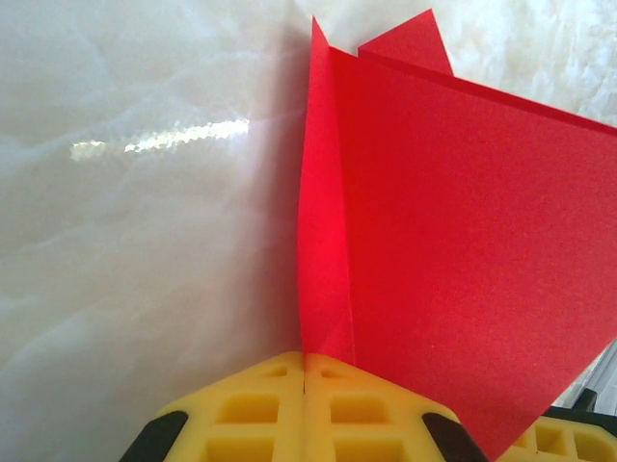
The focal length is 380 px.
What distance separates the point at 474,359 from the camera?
0.10 m

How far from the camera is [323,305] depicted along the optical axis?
0.10 metres

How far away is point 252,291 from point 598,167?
0.251 feet

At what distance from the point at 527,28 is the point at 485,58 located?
36 mm

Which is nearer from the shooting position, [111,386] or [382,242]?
[111,386]

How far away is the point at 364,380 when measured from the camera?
0.08 meters

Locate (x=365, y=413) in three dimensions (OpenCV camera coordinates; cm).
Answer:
(1.2, 3.4, 7.2)

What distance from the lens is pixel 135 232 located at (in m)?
0.07

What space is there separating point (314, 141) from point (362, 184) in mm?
16

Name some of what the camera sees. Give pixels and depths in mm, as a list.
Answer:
- plane [453, 241]: 88 mm

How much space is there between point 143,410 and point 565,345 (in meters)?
0.10

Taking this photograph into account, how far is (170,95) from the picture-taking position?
7.0 centimetres

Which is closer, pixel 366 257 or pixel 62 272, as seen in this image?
pixel 62 272

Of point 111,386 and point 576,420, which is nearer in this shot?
point 111,386

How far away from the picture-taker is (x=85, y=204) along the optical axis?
6.5 centimetres

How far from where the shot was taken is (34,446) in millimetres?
67

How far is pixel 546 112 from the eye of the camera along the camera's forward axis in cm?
7.5

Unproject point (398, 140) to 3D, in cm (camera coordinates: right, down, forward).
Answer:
(2.2, -2.1, 8.5)
